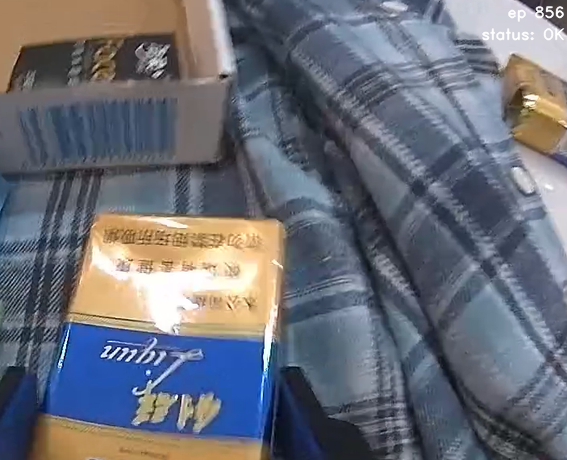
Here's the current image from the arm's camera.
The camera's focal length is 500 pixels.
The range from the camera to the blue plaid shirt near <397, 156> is 6.0 inches.
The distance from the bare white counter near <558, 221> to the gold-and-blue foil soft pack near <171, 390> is 7.5 inches.
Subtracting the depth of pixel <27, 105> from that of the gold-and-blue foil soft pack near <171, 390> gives -1.1 inches.
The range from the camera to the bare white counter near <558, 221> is 8.1 inches.
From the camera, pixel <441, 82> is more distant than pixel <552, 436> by 3.6 inches.
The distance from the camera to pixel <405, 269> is 5.9 inches.
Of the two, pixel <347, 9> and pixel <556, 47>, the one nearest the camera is pixel <347, 9>.
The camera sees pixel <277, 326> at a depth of 4.5 inches.
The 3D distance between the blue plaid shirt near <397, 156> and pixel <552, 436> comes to 3.7 inches.
